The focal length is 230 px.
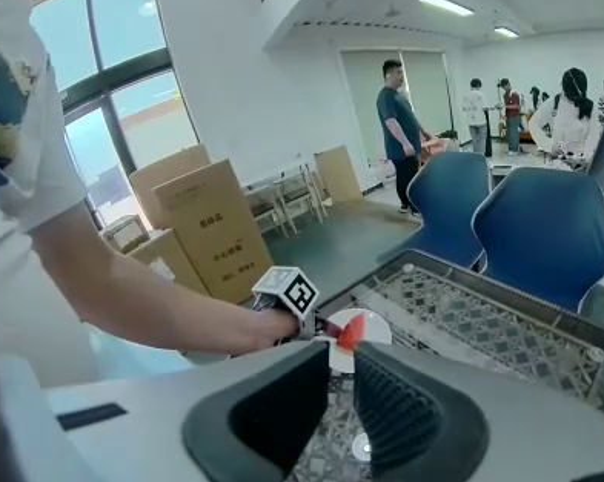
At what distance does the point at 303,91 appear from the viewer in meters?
3.35

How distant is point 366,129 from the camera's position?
394.3 centimetres

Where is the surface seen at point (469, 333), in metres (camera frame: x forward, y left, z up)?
(0.386, -0.341, -0.199)

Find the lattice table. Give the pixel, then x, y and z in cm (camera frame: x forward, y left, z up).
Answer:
[517,329], at (33.3, -42.9, -18.8)

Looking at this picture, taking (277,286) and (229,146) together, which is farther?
(229,146)

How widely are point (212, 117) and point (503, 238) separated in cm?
354.5

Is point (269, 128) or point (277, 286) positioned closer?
point (277, 286)

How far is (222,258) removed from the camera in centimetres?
195.8

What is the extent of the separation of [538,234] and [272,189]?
2866 millimetres

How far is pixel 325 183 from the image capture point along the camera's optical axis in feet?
12.28

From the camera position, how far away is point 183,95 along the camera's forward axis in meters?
2.79

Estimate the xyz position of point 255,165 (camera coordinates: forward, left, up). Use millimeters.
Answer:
(3415, 709, 1131)

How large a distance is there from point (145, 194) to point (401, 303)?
2.44 metres

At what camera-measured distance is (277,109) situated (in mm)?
3301

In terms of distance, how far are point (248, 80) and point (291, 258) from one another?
104.95 inches

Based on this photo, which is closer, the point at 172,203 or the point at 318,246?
the point at 172,203

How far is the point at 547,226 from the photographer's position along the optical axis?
0.45m

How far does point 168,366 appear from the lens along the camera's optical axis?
1.70 meters
